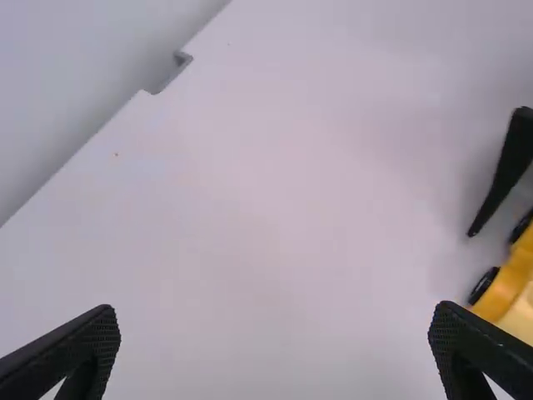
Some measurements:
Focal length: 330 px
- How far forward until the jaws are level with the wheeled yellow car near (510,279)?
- 6.6 centimeters
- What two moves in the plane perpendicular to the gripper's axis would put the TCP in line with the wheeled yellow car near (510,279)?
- 12.6 centimeters to the right and 4.0 centimeters down
